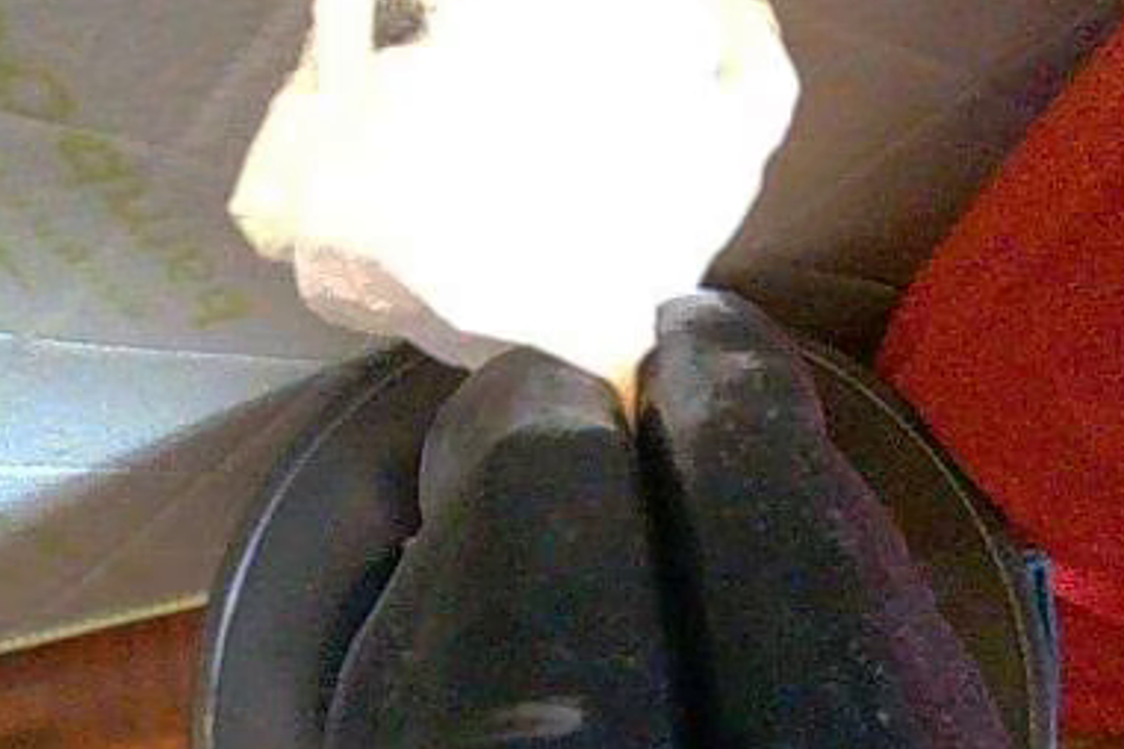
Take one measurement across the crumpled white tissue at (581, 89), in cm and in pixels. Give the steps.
Actual size: about 4.2 cm
Opposite edges: (307, 34), (787, 131)
Apparent size = sqrt((787 - 307)^2 + (131 - 34)^2) = 490 px
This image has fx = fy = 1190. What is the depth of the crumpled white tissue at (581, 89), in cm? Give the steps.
Depth = focal length * actual size / apparent size = 1190 * 4.2 / 490 = 10.2 cm
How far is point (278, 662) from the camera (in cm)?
45.2
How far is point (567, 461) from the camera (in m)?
0.07
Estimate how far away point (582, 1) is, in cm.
9.4
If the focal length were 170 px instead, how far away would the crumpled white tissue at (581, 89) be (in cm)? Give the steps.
Depth = focal length * actual size / apparent size = 170 * 4.2 / 490 = 1.5 cm
